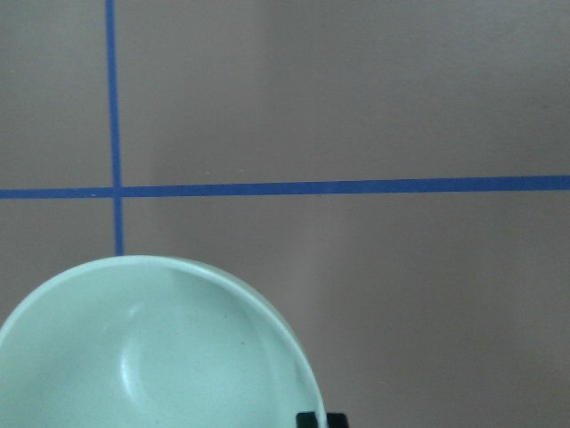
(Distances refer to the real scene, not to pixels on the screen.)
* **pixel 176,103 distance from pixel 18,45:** 7.7 inches.
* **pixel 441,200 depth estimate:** 11.6 inches.
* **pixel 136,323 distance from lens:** 7.6 inches.
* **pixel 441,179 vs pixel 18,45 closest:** Pixel 441,179.
